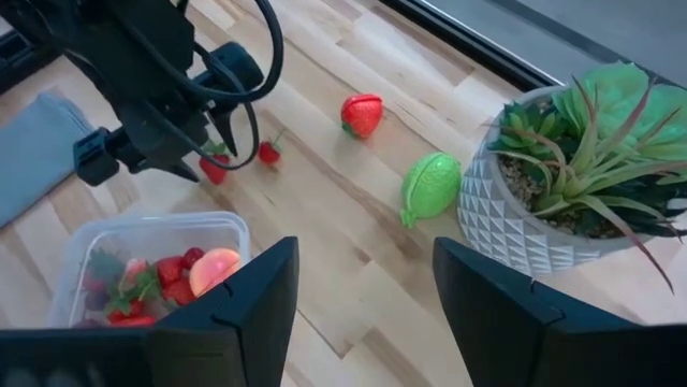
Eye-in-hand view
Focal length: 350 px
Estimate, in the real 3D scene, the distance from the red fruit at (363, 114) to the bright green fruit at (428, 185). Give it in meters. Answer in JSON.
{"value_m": 0.108}
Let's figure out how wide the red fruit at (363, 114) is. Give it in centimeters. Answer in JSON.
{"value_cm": 4.7}
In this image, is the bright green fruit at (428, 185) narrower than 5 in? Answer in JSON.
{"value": true}
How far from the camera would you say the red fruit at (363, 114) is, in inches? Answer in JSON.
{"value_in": 15.1}
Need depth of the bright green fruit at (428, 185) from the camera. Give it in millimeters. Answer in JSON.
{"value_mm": 343}
